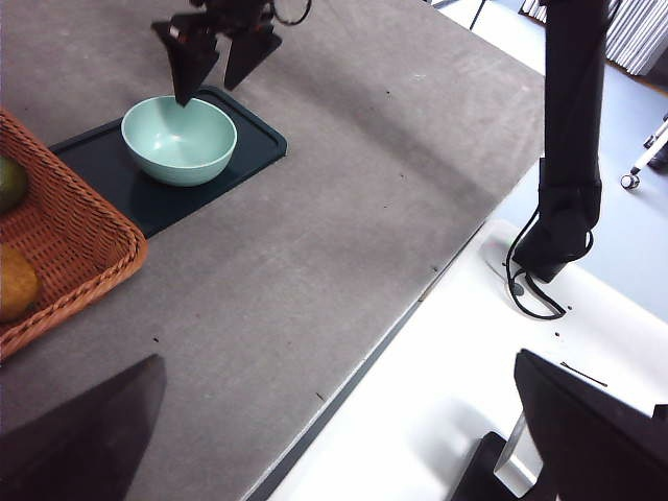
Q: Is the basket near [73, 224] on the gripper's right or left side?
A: left
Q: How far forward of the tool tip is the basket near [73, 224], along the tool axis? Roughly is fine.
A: 0.33 m
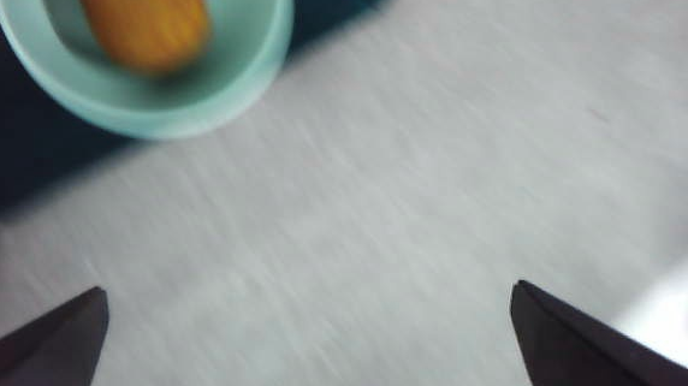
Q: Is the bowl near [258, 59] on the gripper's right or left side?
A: left
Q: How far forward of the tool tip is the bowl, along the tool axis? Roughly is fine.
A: 0.16 m
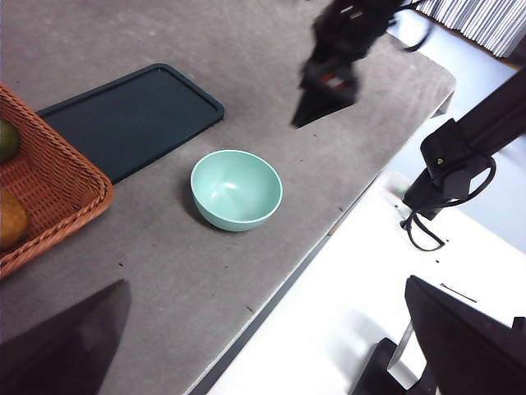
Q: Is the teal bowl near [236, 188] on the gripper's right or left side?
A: left
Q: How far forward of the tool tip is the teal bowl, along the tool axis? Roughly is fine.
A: 0.40 m
